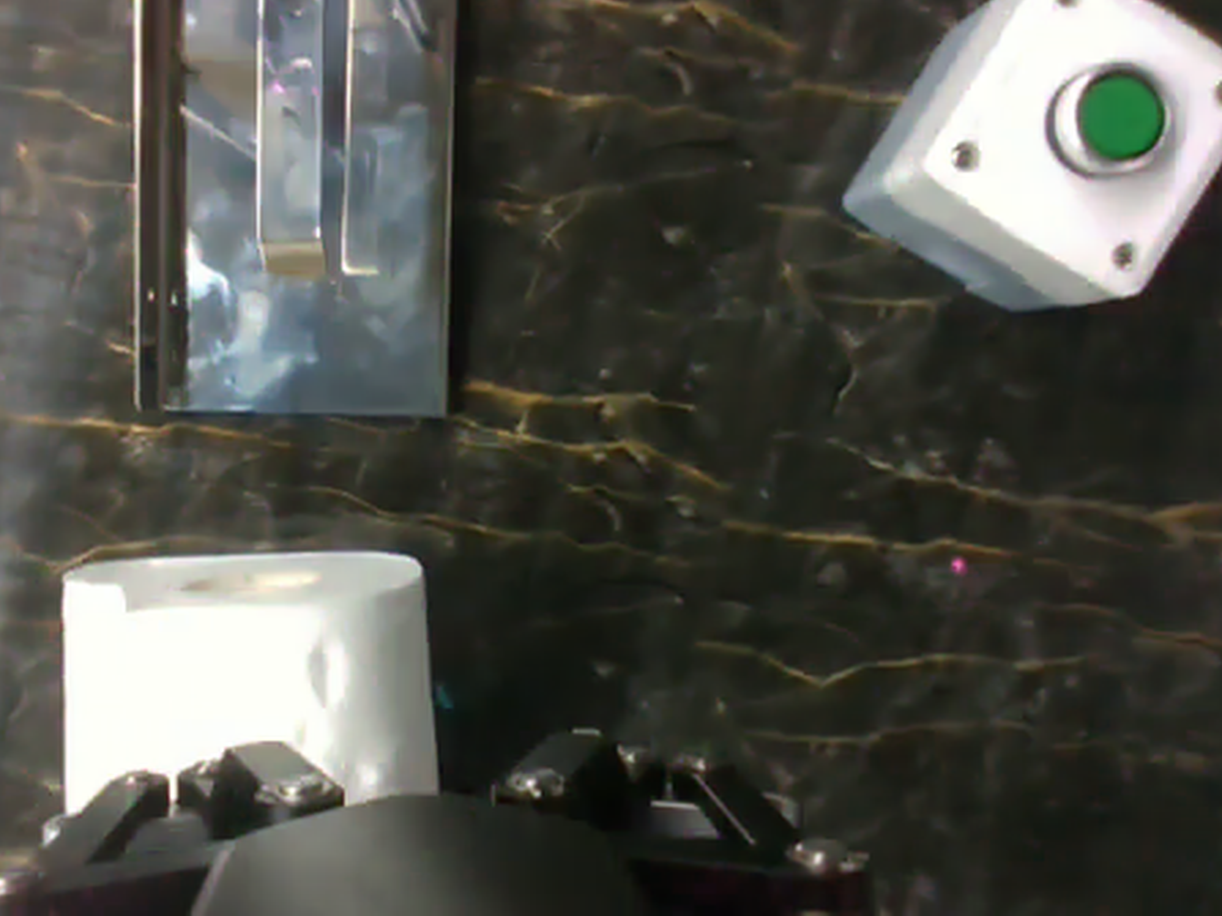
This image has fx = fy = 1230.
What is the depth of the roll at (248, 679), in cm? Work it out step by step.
Real size ≈ 9.9 cm
Opposite edges: (66, 685), (427, 675)
Size in the image = √((427 − 66)² + (685 − 675)²) = 361 px
Depth = focal length × real size / size in the image = 1230 × 9.9 / 361 = 33.7 cm
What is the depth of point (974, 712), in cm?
40.6
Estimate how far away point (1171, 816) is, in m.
0.40
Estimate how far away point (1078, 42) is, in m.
0.33
